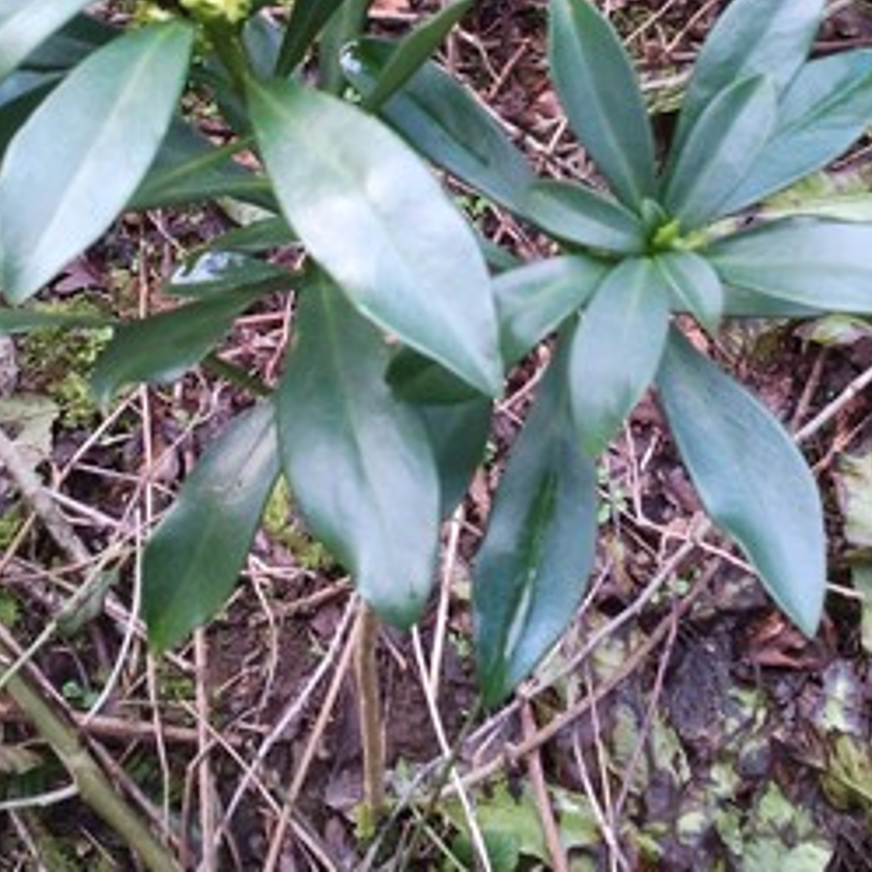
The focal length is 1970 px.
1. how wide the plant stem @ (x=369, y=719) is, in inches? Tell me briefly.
About 0.3 inches.
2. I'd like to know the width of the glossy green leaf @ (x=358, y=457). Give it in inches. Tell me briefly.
Looks like 1.3 inches.
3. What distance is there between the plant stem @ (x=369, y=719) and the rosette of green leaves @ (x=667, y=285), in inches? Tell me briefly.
Looks like 7.8 inches.
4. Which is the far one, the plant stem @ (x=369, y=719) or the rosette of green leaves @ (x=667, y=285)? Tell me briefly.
The plant stem, I'd say.
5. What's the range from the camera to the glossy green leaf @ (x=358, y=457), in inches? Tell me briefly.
18.2 inches.
